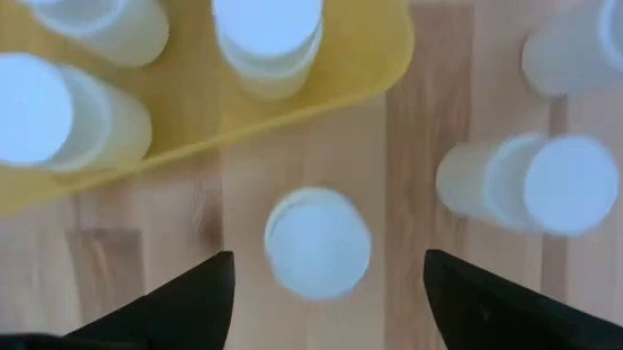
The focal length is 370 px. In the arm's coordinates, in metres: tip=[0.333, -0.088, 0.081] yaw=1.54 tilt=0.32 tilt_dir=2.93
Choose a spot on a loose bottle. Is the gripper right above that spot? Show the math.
Loose bottle: at (318, 242)
Spot straight below the gripper: (326, 257)
Gap right in the picture ~ -0.003 m
Gap up in the picture ~ 0.006 m
Picture right, in the arm's axes = (cos(yaw), sin(yaw)) = (cos(1.54), sin(1.54)) = (0.031, 1.000)
Picture up, in the arm's axes = (-sin(yaw), cos(yaw)) = (-1.000, 0.031)
Move = gap right * picture right + gap up * picture up = -0.003 * (0.031, 1.000) + 0.006 * (-1.000, 0.031) = (-0.006, -0.003) m
Target = tip + move = (0.333, -0.088) + (-0.006, -0.003) = (0.327, -0.091) m
Distance to move = sqrt((-0.006)**2 + (-0.003)**2) = 0.007 m
Lined up (within 0.02 m)? 0.007 < 0.02, so yes
